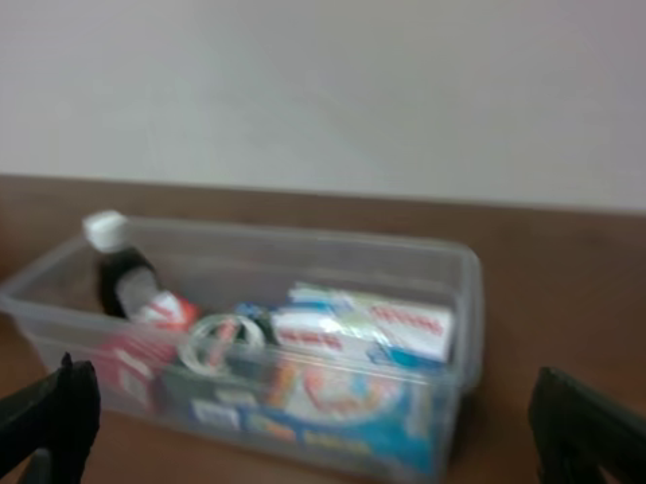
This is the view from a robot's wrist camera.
Is 14 centimeters more than the distance from the fingertips to the container near column 226, row 264?
no
Say whether the dark bottle near column 127, row 283 is less than 40 centimeters from the pincer tips.
yes
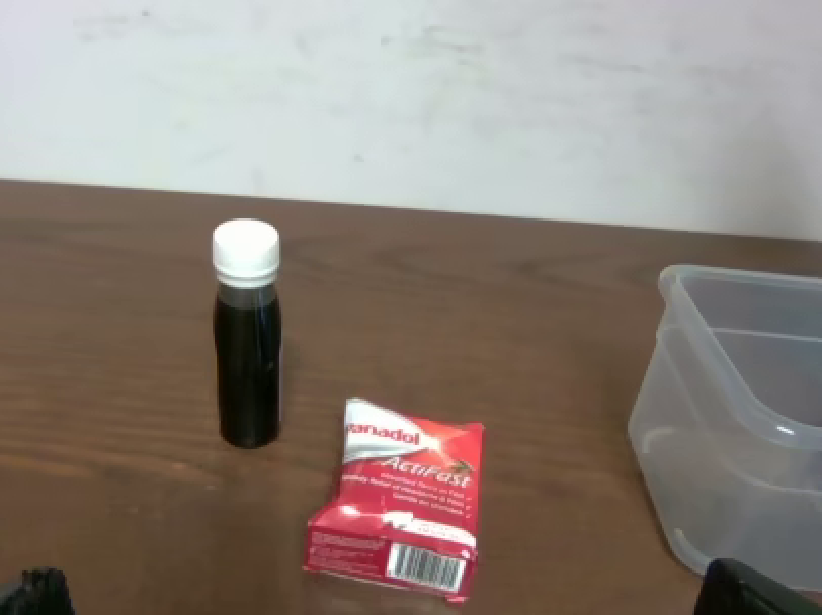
Is 9 centimeters more than the distance from the fingertips to the white cap near column 245, row 239?
no
Say whether the container near column 784, row 346 is less than 20 centimeters from the pincer tips.
no
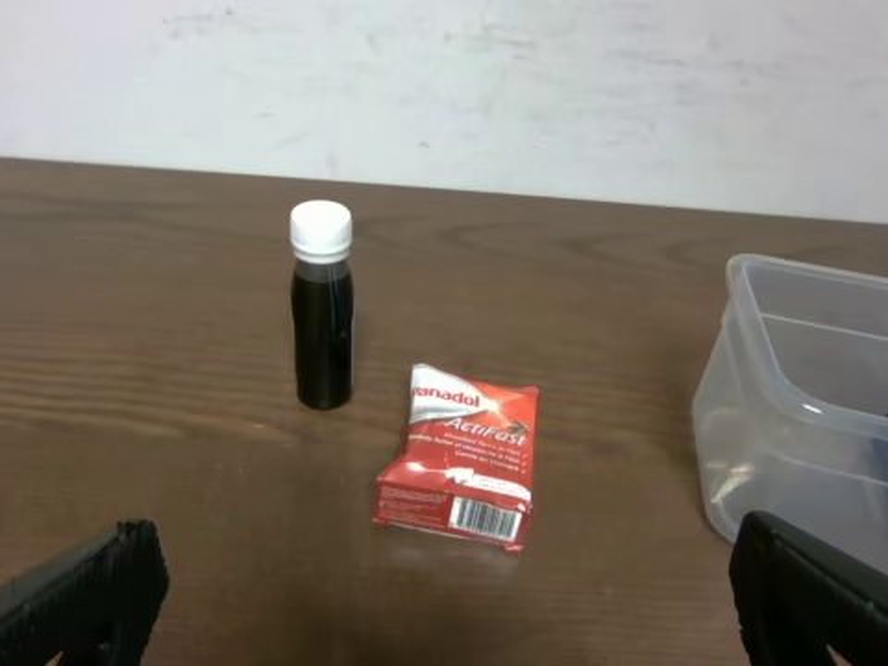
Is 50 centimeters more than the distance from the fingertips to the white cap near column 320, row 219?
yes
Say whether the container near column 846, row 345 is less than 60 centimeters from the pincer tips.
yes
